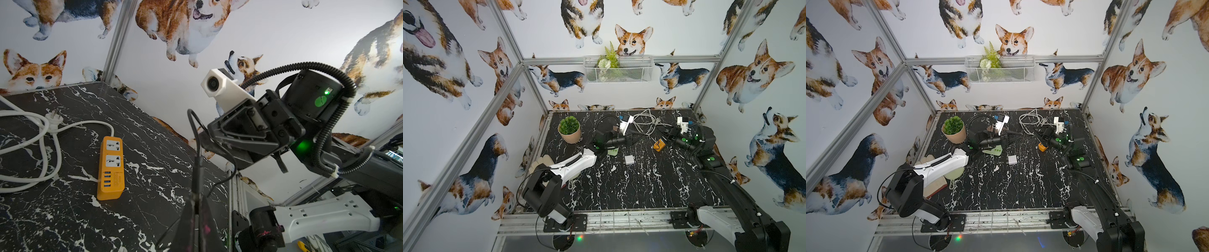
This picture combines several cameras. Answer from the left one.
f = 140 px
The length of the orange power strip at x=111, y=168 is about 15.9 centimeters.
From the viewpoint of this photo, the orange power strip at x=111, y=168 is 34.7 centimeters away.
